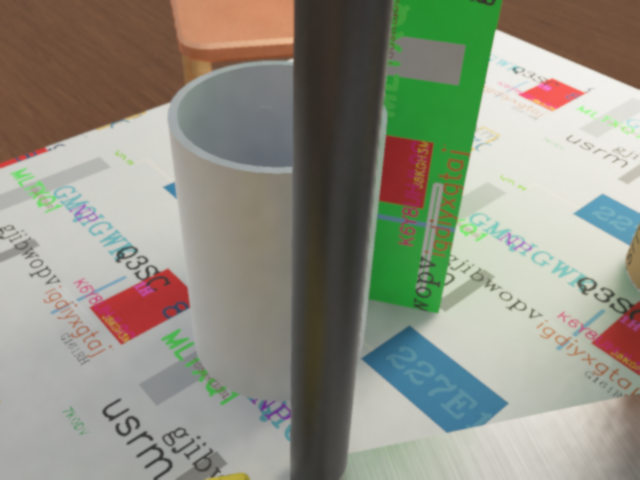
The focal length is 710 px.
Measure the straight-line distance from the spot at (x=218, y=44) to the spot at (x=500, y=43). Report lengths in cm. Roughly is fine.
61 cm
whats closer to the camera the spot at (x=500, y=43) or the spot at (x=202, y=134)
The spot at (x=202, y=134)
is the spot at (x=261, y=180) behind the spot at (x=226, y=327) depth-wise
No
